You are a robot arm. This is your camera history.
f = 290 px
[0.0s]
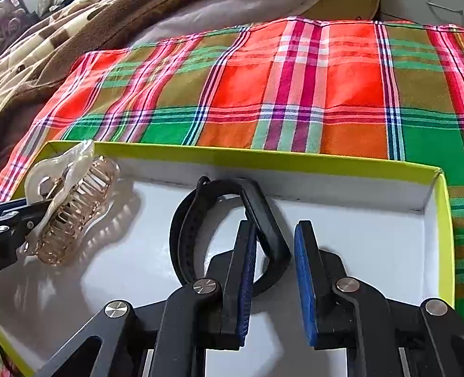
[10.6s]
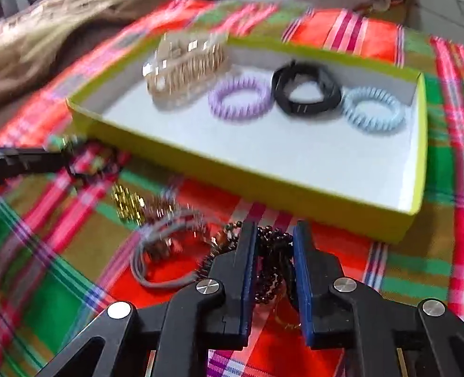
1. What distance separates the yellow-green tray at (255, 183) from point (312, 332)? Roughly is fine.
10 centimeters.
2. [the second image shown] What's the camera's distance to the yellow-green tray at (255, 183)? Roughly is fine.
16 centimeters.
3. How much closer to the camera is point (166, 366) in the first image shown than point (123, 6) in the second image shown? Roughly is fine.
46 centimeters.
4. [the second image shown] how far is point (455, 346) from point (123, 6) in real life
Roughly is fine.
70 centimeters.
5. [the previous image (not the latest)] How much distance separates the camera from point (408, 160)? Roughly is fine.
14 centimeters.
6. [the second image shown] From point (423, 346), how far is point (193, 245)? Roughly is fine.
13 centimeters.
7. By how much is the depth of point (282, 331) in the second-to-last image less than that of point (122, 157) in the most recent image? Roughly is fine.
10 centimeters.
